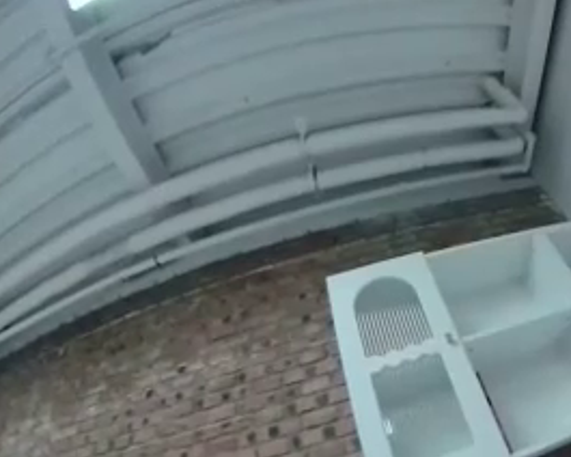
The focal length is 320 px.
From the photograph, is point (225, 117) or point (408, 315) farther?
point (225, 117)

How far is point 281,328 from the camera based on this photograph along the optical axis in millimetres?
1283

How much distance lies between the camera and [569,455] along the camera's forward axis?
0.519 m

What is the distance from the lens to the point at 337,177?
1.430 meters

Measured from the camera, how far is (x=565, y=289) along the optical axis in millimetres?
705

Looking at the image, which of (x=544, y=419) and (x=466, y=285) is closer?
(x=544, y=419)

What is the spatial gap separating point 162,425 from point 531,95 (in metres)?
2.111

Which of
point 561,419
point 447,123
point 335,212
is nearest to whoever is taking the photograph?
point 561,419

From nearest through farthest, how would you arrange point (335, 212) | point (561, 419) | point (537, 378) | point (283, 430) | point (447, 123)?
point (561, 419) → point (537, 378) → point (283, 430) → point (447, 123) → point (335, 212)

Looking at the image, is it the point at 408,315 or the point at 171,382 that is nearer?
the point at 408,315

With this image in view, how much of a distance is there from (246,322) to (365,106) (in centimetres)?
113.8

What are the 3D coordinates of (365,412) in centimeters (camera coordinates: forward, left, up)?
(62.8, -14.6, -39.5)

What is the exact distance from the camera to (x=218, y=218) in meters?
1.542

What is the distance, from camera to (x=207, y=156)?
5.896 feet

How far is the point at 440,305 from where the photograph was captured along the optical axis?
755mm

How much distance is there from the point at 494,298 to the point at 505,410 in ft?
1.393

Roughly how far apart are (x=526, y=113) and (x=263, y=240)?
1.338m

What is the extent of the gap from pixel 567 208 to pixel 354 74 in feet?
3.925

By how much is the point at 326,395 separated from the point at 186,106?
54.88 inches

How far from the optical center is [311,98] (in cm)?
163.4

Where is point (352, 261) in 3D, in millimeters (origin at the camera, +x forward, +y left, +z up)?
(1418, -277, -137)

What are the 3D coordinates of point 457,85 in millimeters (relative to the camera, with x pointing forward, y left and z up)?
(1532, -779, 781)

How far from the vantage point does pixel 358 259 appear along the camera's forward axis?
1417mm
